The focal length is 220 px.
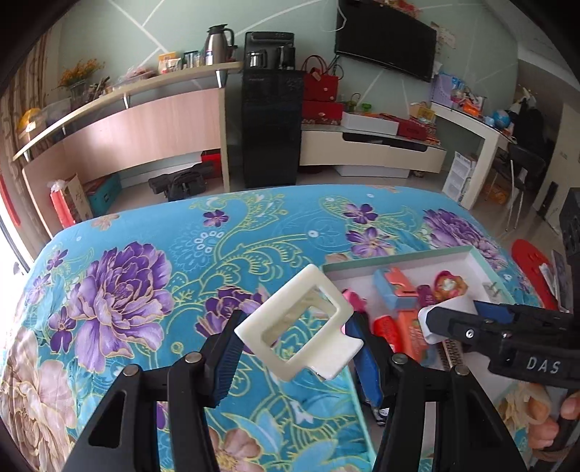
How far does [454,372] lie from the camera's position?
0.062 meters

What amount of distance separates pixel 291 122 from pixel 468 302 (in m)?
1.216

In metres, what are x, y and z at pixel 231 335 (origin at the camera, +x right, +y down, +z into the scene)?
(-0.029, 0.036, 0.094)

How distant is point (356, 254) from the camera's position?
311 mm

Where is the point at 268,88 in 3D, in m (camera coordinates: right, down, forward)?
(-0.132, -0.842, 0.885)

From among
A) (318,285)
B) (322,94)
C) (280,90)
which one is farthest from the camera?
(322,94)

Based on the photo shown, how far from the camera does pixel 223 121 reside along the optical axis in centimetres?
74.5

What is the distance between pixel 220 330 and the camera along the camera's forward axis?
0.220m

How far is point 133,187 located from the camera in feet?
4.241

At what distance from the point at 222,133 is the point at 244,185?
514 mm

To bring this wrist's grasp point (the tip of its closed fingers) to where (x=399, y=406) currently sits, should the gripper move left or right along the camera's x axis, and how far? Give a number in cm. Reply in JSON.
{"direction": "right", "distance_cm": 3.3}

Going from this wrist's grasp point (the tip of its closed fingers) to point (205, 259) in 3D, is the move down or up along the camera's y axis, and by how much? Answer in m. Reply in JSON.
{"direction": "up", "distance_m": 0.030}

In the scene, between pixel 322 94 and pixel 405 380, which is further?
pixel 322 94

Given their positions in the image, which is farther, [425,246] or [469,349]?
[425,246]

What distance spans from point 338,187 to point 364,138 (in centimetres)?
111.0

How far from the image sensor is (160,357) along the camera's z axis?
185 mm

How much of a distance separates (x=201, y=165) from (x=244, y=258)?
3.800 feet

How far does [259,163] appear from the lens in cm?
119.2

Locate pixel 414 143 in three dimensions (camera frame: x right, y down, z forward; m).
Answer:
(0.906, -0.853, 1.350)

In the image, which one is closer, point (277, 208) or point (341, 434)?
point (341, 434)

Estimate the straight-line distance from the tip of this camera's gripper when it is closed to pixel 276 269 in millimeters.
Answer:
157

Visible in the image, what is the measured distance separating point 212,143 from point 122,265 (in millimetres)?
1186

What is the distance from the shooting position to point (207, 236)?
31.3 centimetres

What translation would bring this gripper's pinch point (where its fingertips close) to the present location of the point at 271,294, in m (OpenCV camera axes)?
(-0.026, 0.010, 0.128)

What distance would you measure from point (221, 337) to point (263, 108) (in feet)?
3.922

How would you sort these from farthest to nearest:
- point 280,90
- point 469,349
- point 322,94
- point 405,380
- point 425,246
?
point 322,94
point 280,90
point 425,246
point 469,349
point 405,380

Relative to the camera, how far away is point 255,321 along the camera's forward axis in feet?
0.309
